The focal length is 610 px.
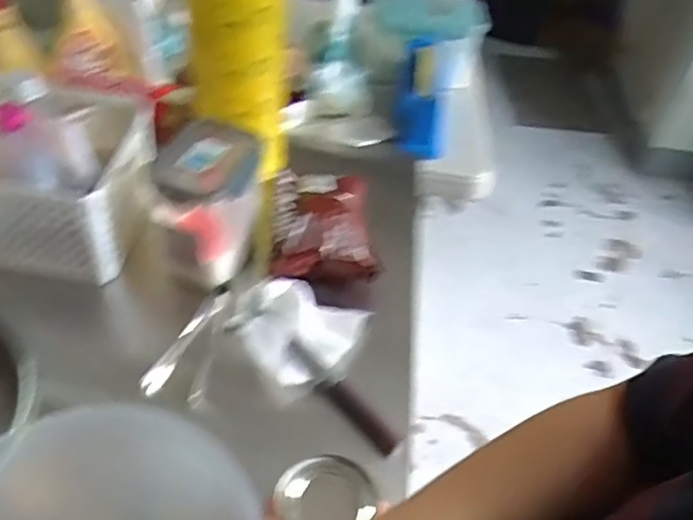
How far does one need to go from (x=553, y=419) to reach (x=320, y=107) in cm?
78.4

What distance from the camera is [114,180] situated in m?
0.616

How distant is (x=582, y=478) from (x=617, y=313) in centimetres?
162.1

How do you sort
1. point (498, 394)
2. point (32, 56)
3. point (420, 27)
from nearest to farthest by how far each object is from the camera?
point (32, 56), point (420, 27), point (498, 394)

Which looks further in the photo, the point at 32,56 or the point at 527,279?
the point at 527,279

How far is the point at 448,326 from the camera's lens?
1.637 metres

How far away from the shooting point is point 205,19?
660 millimetres

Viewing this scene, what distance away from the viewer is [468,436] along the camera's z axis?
4.840 ft

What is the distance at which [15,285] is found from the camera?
0.695 meters

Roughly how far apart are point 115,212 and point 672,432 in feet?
1.807

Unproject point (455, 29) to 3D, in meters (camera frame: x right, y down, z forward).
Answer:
(0.202, -0.428, 1.147)

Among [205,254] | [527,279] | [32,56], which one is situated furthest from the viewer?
[527,279]

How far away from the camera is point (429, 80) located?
45.38 inches

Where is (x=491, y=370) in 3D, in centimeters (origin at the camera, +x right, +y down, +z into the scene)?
(37.4, 28.4, 157.8)

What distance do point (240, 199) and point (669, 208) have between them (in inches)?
70.75

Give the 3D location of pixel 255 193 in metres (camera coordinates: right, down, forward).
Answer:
(-0.102, -0.074, 0.678)

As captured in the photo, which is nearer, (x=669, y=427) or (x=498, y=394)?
(x=669, y=427)

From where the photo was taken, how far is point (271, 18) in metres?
0.658

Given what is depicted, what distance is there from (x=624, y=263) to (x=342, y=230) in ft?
4.920

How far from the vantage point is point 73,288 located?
697 mm

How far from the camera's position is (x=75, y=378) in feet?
2.466

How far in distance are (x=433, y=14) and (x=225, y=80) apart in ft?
1.811

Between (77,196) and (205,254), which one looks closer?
(77,196)
